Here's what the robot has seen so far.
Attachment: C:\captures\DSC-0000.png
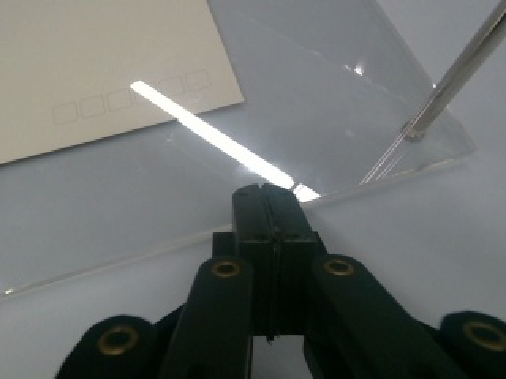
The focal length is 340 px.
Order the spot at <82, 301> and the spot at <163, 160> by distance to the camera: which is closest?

spot at <82, 301>

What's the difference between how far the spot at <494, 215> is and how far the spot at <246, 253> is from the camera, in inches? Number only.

3.4

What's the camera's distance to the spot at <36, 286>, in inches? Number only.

5.9

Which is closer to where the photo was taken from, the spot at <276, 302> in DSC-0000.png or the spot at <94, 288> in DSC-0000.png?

spot at <276, 302> in DSC-0000.png

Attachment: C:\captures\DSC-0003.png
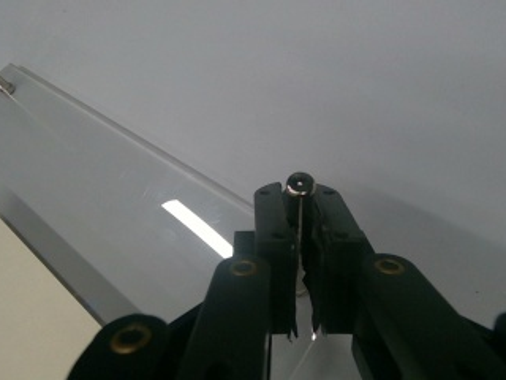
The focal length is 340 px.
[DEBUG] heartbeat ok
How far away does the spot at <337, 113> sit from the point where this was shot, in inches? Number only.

5.7

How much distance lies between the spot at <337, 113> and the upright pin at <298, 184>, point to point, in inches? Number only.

2.5

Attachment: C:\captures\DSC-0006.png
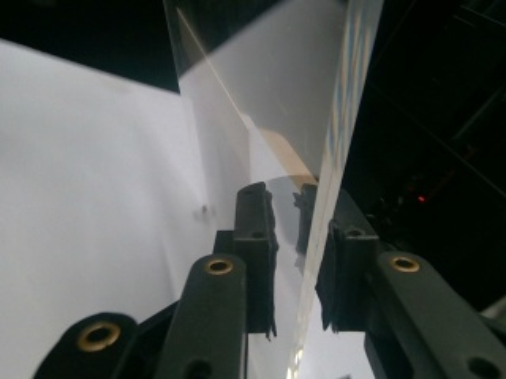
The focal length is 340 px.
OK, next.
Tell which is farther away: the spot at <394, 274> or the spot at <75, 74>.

spot at <75, 74>

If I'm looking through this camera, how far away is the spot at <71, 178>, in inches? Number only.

13.7

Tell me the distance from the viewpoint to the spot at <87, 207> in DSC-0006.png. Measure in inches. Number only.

13.0

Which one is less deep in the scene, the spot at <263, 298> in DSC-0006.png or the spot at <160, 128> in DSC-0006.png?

spot at <263, 298> in DSC-0006.png

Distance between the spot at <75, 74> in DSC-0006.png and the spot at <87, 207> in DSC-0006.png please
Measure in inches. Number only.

10.4

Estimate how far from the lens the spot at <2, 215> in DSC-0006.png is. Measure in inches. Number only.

11.1

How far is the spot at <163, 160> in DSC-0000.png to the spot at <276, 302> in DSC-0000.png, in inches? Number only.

4.4

